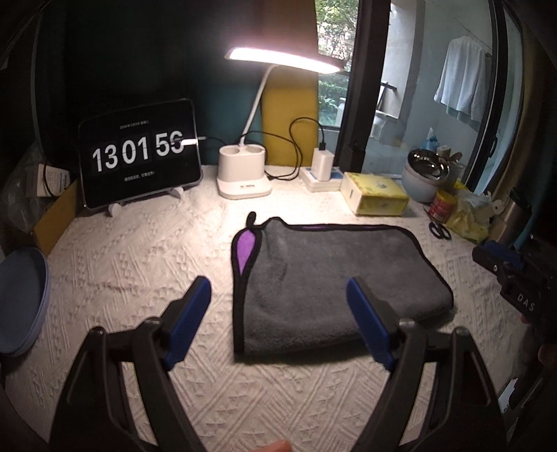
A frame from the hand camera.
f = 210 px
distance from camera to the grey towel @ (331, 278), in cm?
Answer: approx. 25.5 cm
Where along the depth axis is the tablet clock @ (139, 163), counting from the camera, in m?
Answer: approx. 0.329 m
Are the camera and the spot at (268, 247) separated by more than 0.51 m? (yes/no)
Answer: no
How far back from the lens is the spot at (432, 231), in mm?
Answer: approx. 364 mm
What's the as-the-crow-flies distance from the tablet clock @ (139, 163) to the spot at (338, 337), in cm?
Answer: approx. 41.6 cm
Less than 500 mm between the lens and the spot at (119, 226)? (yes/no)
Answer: yes
